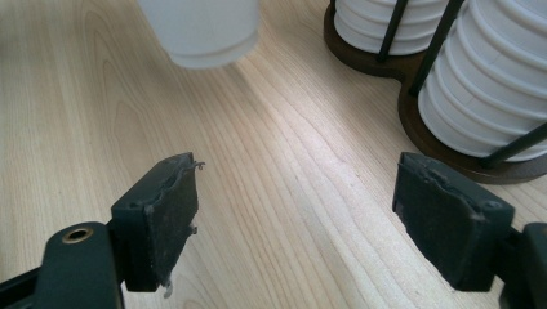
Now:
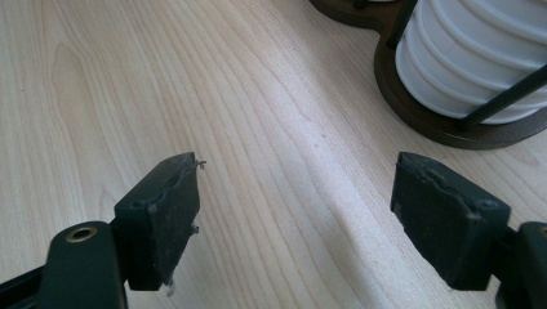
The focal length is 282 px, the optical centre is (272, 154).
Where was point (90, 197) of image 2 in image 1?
hidden
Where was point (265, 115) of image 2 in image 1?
[304, 158]
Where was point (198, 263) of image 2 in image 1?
[253, 296]
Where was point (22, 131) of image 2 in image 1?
[91, 179]
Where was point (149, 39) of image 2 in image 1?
[196, 94]
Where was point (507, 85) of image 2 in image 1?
[524, 131]
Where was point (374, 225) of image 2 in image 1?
[413, 258]
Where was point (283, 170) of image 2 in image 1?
[324, 208]
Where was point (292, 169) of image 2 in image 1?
[332, 207]
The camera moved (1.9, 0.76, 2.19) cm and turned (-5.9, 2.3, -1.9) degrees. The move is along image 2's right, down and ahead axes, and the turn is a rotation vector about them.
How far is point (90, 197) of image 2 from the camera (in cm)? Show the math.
Match in image 1: hidden, so can't triangulate
Depth ≈ 16.2 cm
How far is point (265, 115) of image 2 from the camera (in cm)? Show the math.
Match in image 1: (304, 158)
Lens distortion: small
Corrected for the turn = (304, 158) rotated by (5.9, -2.3, 1.9) degrees = (293, 130)
Parallax in x = 293 − 265 = 28 px
Pixels from centre = 293 − 272 = 21 px
Depth = (focal length × move right − pixels from centre × move ahead) ÷ parallax = (282 × 1.9 − 21 × 2.19) ÷ 28 = (535.8 − 45.99) ÷ 28 = 489.81 ÷ 28 = 17.5 cm
